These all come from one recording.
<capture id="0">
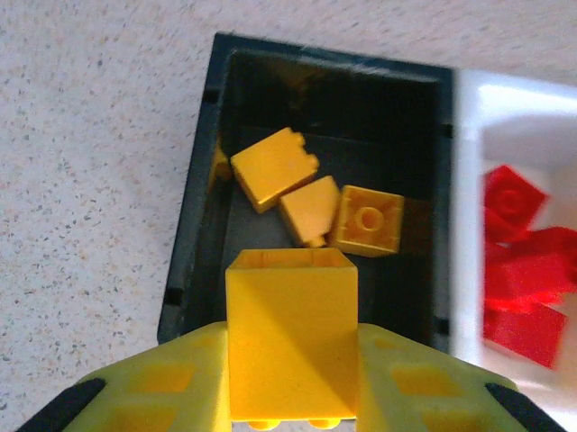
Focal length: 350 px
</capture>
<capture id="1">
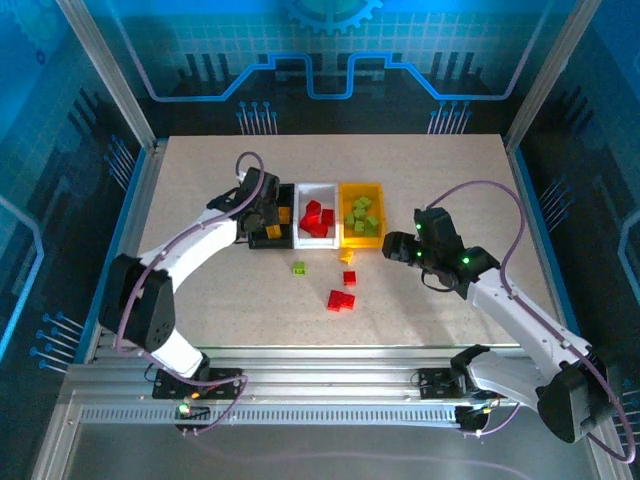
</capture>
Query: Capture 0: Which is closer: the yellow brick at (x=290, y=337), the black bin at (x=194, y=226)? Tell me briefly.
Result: The yellow brick.
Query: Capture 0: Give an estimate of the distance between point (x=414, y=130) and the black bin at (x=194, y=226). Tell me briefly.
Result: Around 126 mm.
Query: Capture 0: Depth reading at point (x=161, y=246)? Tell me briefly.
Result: Maybe 221 mm.
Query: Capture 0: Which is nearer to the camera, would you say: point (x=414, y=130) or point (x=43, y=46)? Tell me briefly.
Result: Closer: point (x=414, y=130)
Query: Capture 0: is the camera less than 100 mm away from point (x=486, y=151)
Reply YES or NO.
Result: NO
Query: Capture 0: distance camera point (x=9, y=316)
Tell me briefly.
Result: Close to 207 mm.
